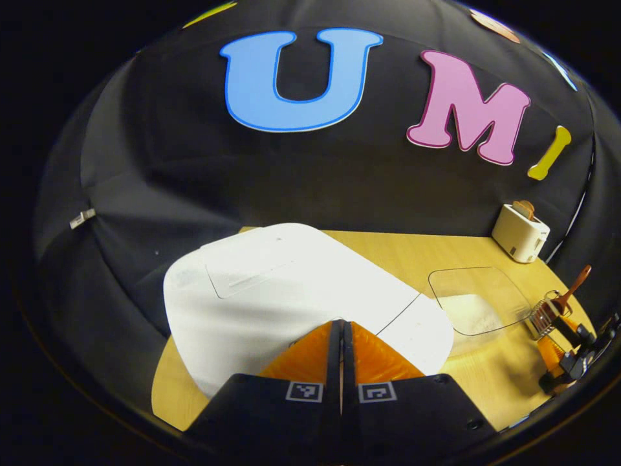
Could you estimate how much farther point 438,255 is from the camera than the rice cooker at pixel 265,291?
A) 177 mm B) 346 mm
B
Could you estimate how much farther point 288,194 is from the camera than point 292,231?
A) 220 mm B) 327 mm C) 487 mm
A
Could you estimate how much farther point 195,148 is from the camera than point 325,112?
A) 514 mm B) 62 mm C) 125 mm D) 254 mm
B
Could you estimate how much farther point 258,179 is from the camera than point 355,296?
A) 195 mm B) 490 mm C) 309 mm
C
